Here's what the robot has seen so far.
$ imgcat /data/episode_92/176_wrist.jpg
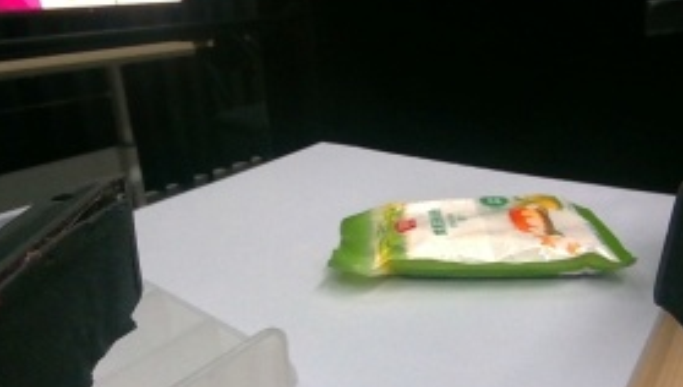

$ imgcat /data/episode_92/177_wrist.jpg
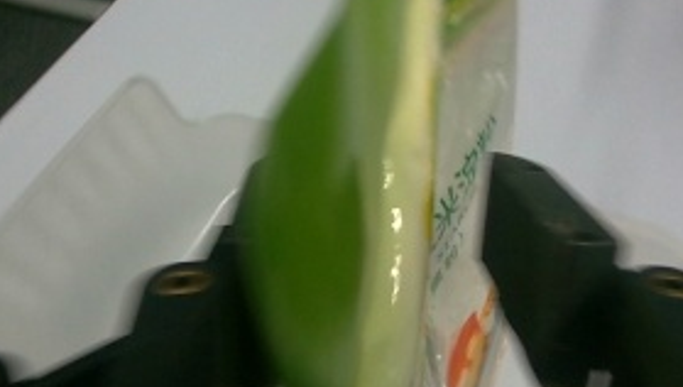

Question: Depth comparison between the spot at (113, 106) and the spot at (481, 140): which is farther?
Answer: The spot at (113, 106)

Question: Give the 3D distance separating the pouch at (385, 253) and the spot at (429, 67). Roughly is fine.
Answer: 3 centimeters

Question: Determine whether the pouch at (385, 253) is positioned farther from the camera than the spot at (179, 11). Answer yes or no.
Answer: No

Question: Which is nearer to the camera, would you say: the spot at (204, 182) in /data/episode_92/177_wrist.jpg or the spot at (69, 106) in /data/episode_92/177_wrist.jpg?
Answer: The spot at (204, 182) in /data/episode_92/177_wrist.jpg

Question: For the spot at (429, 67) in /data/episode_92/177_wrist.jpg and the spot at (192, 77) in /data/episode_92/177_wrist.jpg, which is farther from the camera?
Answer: The spot at (192, 77) in /data/episode_92/177_wrist.jpg

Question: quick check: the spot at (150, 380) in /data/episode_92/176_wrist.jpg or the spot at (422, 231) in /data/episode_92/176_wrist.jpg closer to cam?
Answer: The spot at (150, 380) in /data/episode_92/176_wrist.jpg

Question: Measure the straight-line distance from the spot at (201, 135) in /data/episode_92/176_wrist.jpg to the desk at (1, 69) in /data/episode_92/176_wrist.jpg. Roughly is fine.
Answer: 152 centimeters

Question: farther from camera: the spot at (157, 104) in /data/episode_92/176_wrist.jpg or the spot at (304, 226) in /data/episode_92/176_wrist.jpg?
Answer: The spot at (157, 104) in /data/episode_92/176_wrist.jpg

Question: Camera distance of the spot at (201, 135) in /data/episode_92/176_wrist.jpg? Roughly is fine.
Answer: 263 centimeters

